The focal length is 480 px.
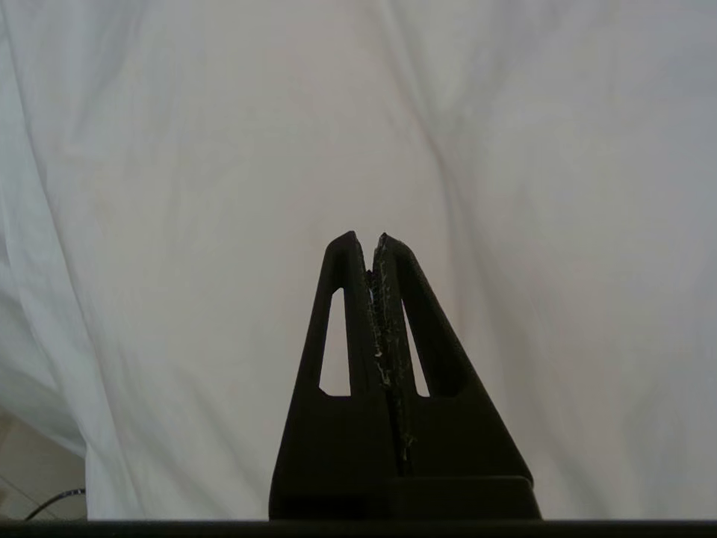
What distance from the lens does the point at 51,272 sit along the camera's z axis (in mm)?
288

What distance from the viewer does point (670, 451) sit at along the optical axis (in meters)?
0.29

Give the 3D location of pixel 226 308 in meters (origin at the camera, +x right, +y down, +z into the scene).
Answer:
(-0.078, 0.023, 0.279)

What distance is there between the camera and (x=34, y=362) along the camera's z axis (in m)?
0.30

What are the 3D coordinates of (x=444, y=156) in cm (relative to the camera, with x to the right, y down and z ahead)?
(5.1, -6.7, 28.7)

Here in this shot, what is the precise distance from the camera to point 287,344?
27.9cm

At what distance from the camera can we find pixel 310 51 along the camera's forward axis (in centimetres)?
30.8

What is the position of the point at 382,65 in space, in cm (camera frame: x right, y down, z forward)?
(1.5, -13.1, 30.8)

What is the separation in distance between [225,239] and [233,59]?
0.383ft

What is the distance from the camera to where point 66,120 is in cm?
29.3

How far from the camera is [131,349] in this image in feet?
0.94

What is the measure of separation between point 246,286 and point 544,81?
8.61 inches

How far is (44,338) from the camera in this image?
0.966 feet

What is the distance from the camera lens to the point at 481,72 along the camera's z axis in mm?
304

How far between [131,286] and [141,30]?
16.5 cm

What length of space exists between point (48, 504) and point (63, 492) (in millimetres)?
29

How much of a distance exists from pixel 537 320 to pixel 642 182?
3.82 inches

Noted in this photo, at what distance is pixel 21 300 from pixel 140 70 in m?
0.16
